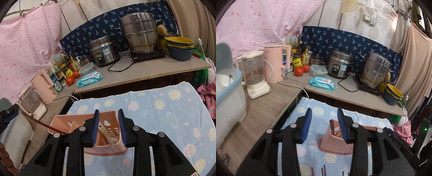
the depth at the surface at x=119, y=76?
[A] 53.0 cm
[B] 28.2 cm
A
What's the depth to the surface at x=82, y=56?
[A] 436.2 cm
[B] 109.9 cm
[C] 174.0 cm
[D] 275.5 cm
B
camera to the holder at pixel x=80, y=119 distance pls
[A] 20.1 cm
[B] 28.5 cm
A
Which is closer: the surface at x=140, y=87, the pale ceramic spoon at pixel x=108, y=135?
[A] the pale ceramic spoon at pixel x=108, y=135
[B] the surface at x=140, y=87
A
What is the true 3D distance from the holder at pixel x=80, y=119 to the chopstick at pixel x=43, y=124?
[A] 10.5 cm
[B] 6.6 cm
A
How far are the surface at x=119, y=76 and the pale ceramic spoon at pixel x=108, y=135 from each other?
[A] 58.8 cm
[B] 89.8 cm
[C] 137.2 cm
[D] 38.4 cm
D
